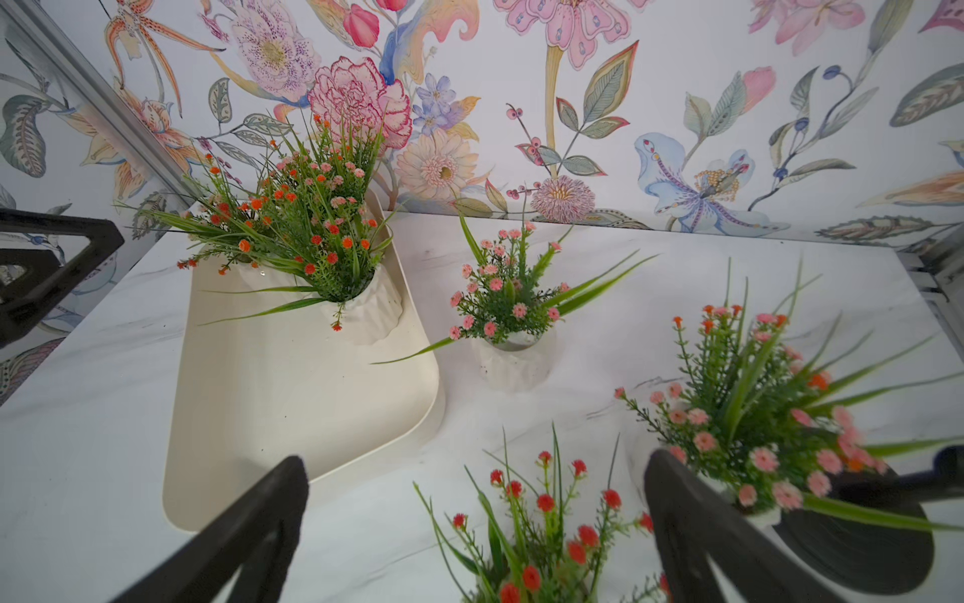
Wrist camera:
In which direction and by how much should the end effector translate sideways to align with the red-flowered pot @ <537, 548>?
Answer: From here, 35 mm to the right.
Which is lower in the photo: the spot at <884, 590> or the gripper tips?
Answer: In the photo, the spot at <884, 590> appears lower than the gripper tips.
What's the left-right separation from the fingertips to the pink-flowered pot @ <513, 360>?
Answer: Approximately 38 mm to the right.
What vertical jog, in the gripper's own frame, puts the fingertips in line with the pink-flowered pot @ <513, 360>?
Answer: You'd move 110 mm down.
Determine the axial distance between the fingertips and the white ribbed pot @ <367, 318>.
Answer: Around 265 mm forward.
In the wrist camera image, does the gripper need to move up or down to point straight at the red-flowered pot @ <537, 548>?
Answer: Down, in the camera frame.
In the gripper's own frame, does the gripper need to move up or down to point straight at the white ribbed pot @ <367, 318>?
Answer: Move the gripper down.
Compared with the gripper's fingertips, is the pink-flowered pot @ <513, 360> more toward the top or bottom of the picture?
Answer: The pink-flowered pot @ <513, 360> is nearer the top of the picture than the gripper's fingertips.
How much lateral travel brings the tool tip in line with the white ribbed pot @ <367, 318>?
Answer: About 120 mm to the left, I think.
